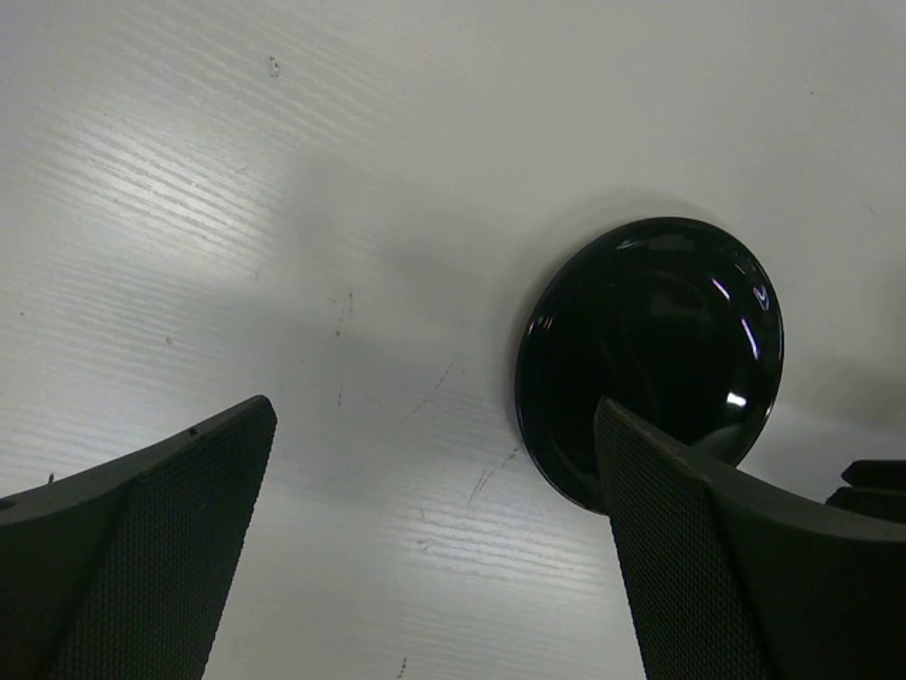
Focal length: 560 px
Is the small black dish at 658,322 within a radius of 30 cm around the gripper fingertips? Yep
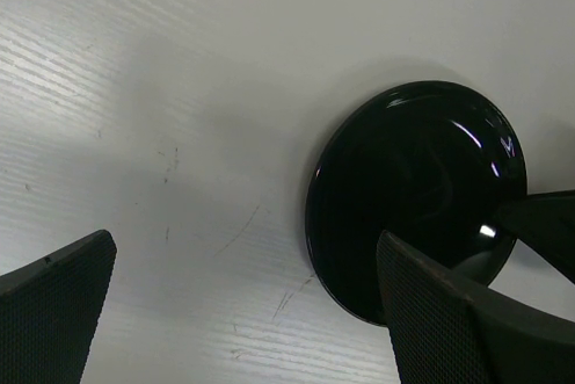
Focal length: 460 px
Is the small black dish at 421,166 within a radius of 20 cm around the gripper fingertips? Yep
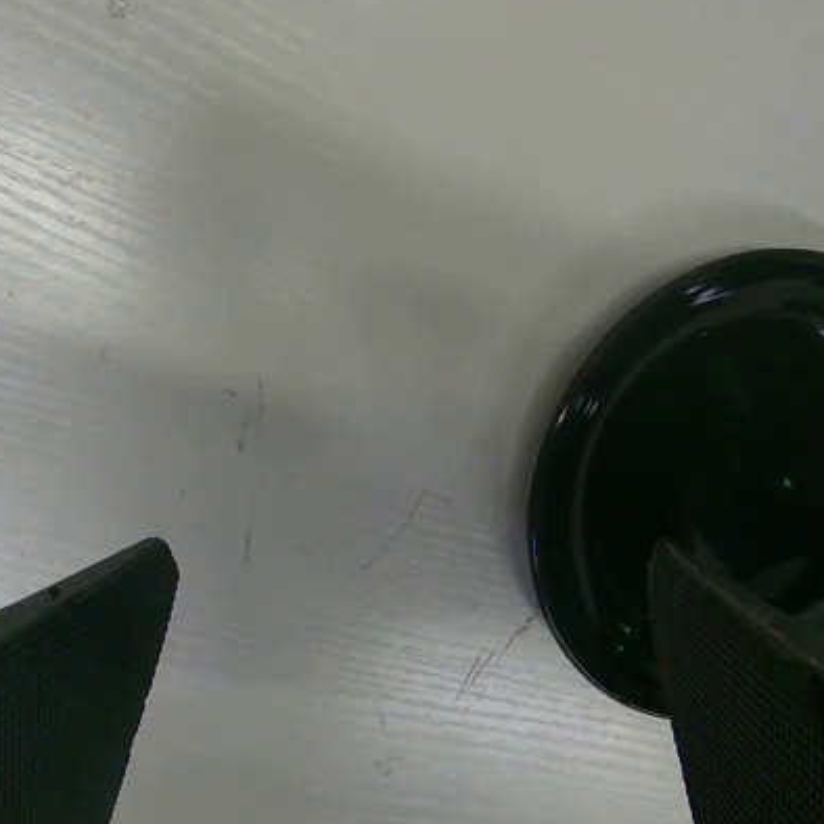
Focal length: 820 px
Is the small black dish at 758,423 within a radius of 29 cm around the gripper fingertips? Yep
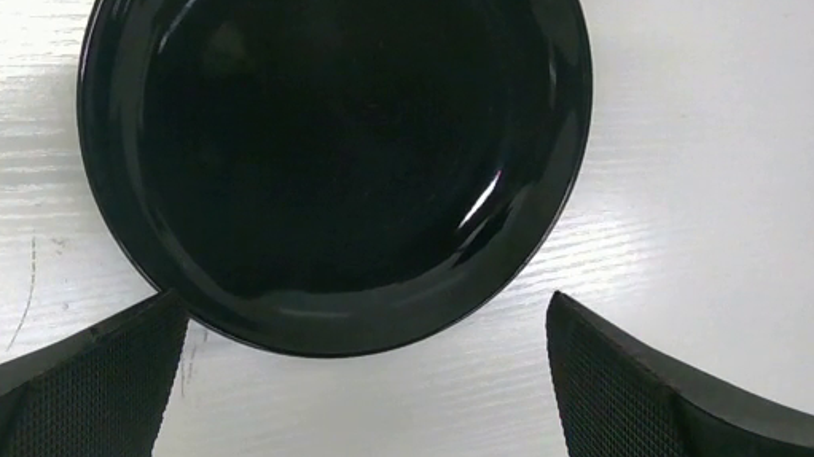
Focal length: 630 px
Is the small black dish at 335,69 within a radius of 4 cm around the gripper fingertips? Nope
